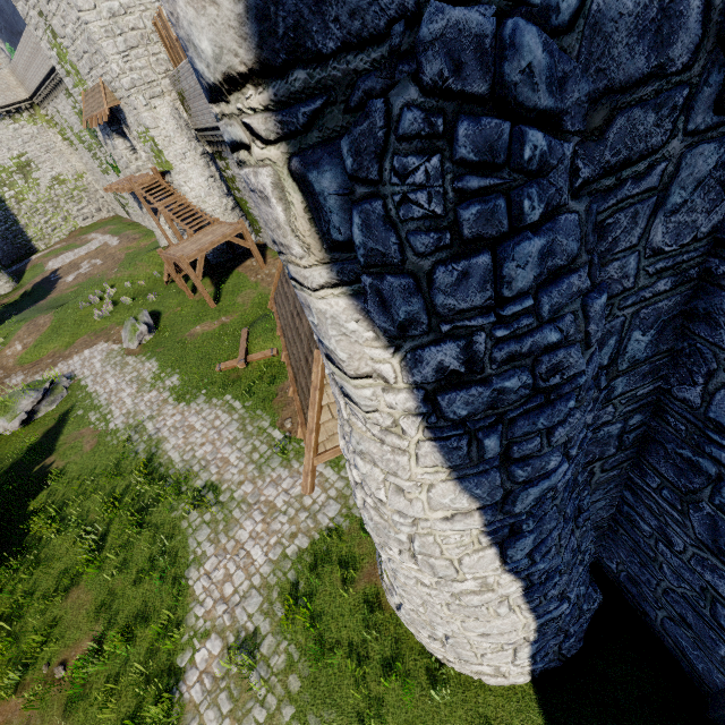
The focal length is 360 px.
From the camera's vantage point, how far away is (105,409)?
16609 millimetres

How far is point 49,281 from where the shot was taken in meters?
34.8

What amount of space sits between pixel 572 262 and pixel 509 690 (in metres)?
7.65

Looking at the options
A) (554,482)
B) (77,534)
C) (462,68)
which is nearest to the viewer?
(462,68)

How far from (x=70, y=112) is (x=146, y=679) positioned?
48099 millimetres

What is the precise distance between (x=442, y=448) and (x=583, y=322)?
146 cm

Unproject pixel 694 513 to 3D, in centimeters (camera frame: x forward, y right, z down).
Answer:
(436, 400, 182)

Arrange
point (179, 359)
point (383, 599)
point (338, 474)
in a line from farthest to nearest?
point (179, 359), point (338, 474), point (383, 599)

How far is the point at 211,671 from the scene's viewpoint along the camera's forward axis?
7.86 metres

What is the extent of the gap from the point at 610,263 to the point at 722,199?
0.95 metres

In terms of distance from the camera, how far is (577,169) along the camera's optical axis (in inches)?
86.0

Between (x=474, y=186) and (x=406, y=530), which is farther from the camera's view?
(x=406, y=530)

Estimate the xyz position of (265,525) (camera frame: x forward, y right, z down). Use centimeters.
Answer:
(1007, -269, 452)

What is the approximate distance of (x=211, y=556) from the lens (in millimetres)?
9828

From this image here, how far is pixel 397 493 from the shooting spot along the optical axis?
361cm

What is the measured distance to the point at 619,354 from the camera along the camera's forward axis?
3473 millimetres

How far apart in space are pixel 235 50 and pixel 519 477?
3.62 m

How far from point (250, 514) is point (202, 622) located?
262cm

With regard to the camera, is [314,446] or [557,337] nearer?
[557,337]

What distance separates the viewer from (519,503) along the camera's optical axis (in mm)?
3611

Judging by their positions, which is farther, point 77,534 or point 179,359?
point 179,359

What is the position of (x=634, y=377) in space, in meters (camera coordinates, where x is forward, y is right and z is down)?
(3.81, 2.86, 0.16)

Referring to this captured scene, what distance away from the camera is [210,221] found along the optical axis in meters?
22.1
